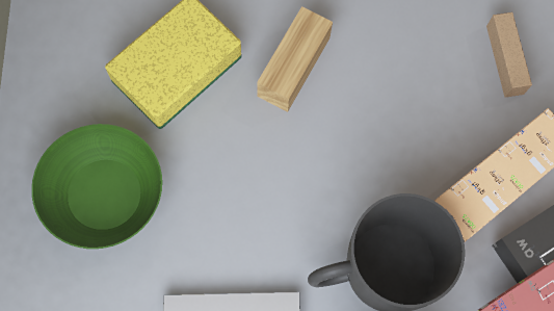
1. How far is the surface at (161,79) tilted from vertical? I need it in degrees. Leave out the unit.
90
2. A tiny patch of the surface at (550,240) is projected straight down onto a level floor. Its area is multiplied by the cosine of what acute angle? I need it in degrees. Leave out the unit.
0
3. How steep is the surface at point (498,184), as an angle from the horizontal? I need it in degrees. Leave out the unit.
0
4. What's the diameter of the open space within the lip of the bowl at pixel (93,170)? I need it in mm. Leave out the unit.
101
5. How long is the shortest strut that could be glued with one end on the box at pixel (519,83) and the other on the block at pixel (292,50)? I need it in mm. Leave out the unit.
147
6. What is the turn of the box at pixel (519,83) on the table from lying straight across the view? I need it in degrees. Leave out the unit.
80
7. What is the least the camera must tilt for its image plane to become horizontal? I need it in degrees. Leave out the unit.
16
